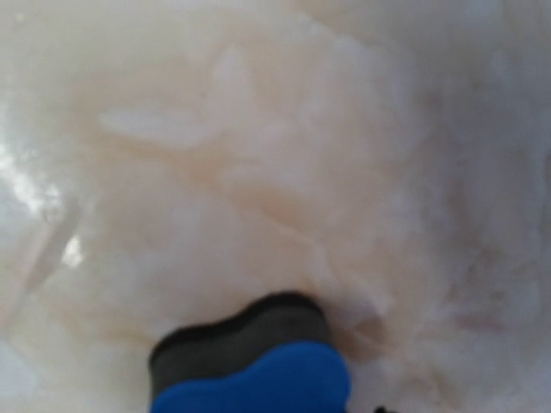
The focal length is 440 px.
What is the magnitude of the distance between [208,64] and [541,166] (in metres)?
0.076

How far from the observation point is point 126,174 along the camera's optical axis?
0.076 m

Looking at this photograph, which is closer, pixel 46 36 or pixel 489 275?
pixel 46 36

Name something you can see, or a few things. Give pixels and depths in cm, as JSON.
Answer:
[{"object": "eraser", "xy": [254, 366], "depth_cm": 7.2}]

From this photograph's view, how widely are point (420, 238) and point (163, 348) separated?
0.059 metres

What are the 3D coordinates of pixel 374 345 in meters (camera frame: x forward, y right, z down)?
(0.099, 0.024, 0.032)

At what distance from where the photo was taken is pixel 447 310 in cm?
9.9

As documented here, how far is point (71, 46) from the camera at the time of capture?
67 millimetres

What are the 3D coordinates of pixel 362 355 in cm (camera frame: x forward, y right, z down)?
(9.9, 2.1, 3.5)

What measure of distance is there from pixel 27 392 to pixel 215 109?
0.076m

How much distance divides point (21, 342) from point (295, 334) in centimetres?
5.8

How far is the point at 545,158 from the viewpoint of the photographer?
9.0cm

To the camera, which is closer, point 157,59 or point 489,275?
point 157,59

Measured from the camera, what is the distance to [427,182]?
0.087 m

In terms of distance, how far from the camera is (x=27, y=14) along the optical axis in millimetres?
64

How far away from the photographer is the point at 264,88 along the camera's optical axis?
7.5 centimetres

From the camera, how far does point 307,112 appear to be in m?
0.078
